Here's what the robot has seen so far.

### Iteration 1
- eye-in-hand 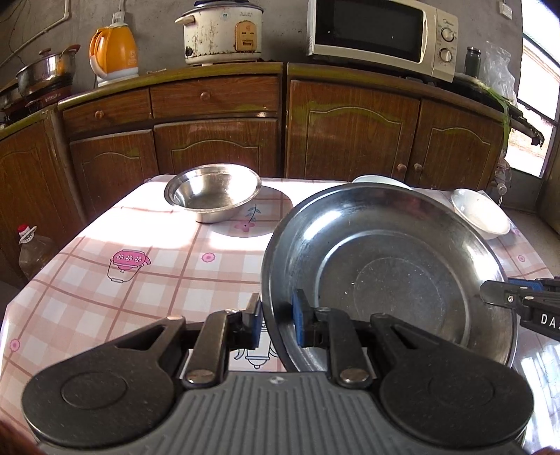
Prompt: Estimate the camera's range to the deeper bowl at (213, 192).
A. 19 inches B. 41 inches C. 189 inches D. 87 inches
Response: A

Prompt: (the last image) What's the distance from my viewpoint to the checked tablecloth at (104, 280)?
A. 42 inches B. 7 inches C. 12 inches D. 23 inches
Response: C


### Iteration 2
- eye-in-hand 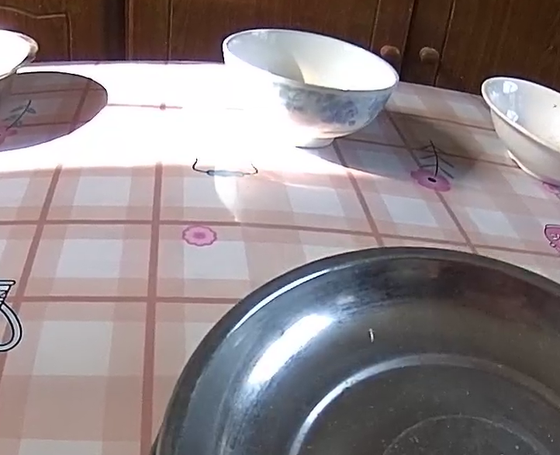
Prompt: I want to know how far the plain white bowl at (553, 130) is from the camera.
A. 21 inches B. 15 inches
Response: A

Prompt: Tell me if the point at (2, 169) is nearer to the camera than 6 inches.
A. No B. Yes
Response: A

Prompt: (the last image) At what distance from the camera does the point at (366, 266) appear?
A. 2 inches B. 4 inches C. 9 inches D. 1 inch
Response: C


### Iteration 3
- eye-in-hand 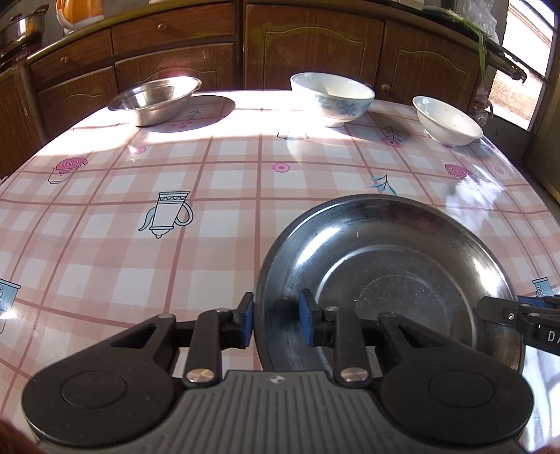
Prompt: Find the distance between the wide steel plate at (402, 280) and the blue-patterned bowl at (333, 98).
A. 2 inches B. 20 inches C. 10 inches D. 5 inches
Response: C

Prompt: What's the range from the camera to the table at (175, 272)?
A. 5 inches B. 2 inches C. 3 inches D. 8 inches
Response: D

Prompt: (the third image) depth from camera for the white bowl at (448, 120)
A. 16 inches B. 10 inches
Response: A

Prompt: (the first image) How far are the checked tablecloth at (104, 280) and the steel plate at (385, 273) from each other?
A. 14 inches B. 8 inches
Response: A

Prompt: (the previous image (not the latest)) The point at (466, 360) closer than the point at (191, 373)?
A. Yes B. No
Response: B

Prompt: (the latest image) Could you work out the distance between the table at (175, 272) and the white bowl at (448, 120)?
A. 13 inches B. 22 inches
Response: B

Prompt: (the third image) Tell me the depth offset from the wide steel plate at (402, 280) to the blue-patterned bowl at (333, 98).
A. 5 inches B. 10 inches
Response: A

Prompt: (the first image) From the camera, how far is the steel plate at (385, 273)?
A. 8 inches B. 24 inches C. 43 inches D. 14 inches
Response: A

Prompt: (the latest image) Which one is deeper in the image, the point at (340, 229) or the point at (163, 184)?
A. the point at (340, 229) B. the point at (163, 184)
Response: B

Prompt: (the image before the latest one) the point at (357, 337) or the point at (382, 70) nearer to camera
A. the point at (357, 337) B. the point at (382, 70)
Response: A

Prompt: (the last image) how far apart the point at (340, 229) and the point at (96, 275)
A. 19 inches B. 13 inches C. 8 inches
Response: C

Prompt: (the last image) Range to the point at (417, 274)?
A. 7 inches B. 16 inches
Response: A

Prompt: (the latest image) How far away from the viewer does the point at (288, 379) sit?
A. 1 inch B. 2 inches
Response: B

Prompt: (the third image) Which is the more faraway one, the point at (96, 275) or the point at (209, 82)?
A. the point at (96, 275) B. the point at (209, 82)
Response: B

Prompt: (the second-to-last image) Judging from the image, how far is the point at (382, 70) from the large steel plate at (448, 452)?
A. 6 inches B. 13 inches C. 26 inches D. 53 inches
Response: B

